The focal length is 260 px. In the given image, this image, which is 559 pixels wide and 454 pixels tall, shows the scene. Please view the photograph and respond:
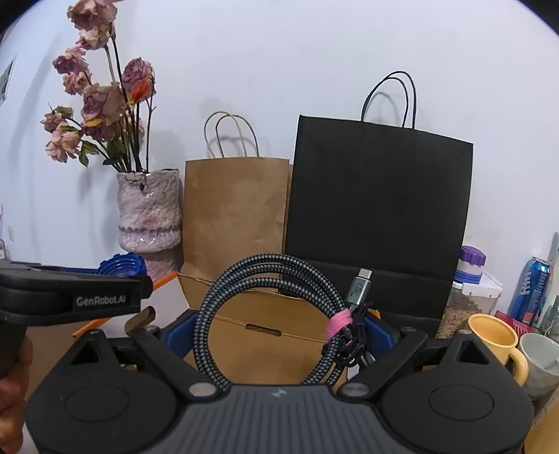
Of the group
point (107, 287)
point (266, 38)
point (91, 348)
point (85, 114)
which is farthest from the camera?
point (266, 38)

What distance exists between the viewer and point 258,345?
0.364 metres

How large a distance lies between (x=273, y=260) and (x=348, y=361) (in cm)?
6.7

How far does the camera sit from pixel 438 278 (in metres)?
0.319

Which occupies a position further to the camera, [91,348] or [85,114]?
[85,114]

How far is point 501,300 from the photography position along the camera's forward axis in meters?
0.408

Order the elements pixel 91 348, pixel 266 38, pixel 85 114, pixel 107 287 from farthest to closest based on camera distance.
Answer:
pixel 266 38 > pixel 85 114 > pixel 107 287 > pixel 91 348

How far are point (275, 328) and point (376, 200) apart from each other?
0.242m

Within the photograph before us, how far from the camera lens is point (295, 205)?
349 millimetres

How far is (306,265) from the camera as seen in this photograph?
5.60 inches

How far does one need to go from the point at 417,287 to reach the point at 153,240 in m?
0.439

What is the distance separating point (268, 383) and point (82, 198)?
731 millimetres

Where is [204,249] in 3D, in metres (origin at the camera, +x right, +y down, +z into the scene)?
(-0.137, -0.005, 0.457)

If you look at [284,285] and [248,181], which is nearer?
[284,285]

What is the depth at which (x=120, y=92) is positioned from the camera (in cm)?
28.1

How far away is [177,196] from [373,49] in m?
0.464

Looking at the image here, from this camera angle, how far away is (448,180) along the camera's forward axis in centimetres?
28.3

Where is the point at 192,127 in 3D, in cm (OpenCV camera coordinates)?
(-17.9, -25.4, 46.3)

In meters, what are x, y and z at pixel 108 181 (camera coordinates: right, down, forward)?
(-0.452, -0.188, 0.556)

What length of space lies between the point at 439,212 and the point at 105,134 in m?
0.510

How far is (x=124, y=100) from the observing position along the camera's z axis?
0.296 meters

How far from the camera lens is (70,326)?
323 mm

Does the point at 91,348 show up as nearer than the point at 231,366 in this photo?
Yes
